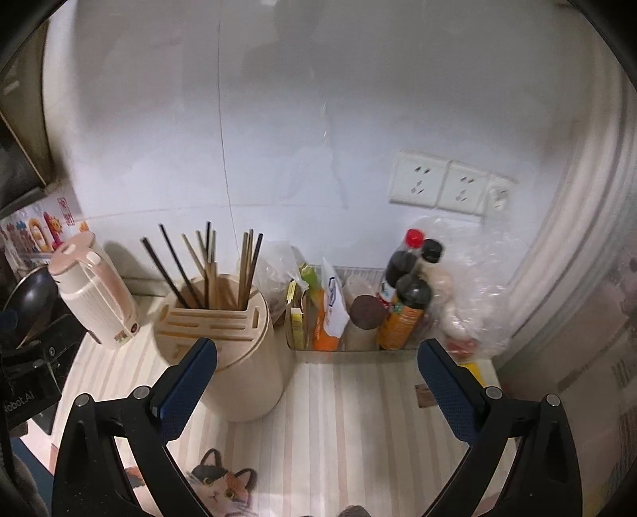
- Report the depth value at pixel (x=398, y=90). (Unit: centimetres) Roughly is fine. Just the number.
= 25
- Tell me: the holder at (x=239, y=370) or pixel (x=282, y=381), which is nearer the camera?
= holder at (x=239, y=370)
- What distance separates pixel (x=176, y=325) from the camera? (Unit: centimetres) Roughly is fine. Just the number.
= 23
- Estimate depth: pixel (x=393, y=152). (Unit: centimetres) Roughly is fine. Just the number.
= 31
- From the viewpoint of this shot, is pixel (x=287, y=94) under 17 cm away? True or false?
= False
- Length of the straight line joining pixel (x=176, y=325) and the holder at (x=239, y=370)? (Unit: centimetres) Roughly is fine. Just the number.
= 9
